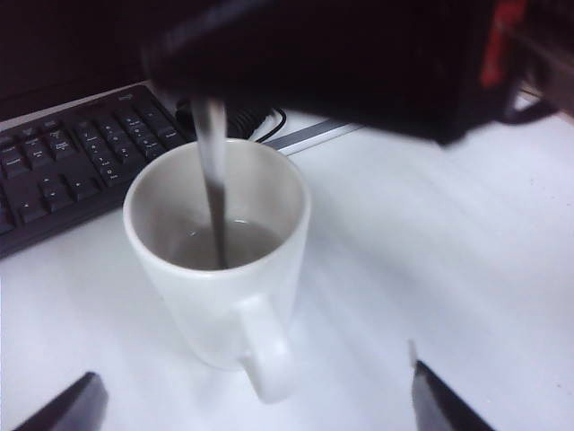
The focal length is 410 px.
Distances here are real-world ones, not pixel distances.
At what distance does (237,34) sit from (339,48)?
26mm

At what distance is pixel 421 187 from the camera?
1.208 feet

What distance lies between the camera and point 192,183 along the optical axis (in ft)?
0.725

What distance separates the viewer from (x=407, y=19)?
0.329ft

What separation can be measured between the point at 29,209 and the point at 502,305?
1.157ft

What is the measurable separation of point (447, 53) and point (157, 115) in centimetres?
33.4

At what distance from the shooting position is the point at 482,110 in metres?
0.104

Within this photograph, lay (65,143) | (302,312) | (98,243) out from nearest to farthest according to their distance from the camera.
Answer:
(302,312), (98,243), (65,143)

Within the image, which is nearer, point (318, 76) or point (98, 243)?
point (318, 76)

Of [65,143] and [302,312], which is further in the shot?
[65,143]

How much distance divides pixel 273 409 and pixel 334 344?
5.6 cm

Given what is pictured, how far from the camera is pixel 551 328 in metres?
0.281

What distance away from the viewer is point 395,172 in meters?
0.380

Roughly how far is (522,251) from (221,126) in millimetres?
290

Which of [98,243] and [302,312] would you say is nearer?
[302,312]

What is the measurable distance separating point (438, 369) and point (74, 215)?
280 mm

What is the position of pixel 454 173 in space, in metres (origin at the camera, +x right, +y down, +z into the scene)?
(0.149, -0.040, 0.381)

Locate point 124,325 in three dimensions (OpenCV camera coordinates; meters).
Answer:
(-0.114, 0.073, 0.273)

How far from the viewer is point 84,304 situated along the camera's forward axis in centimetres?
28.3

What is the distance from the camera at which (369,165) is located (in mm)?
385

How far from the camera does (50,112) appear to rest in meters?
0.398

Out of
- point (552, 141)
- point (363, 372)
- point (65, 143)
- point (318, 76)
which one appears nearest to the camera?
point (318, 76)

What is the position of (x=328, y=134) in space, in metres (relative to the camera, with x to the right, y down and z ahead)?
(0.035, -0.083, 0.412)
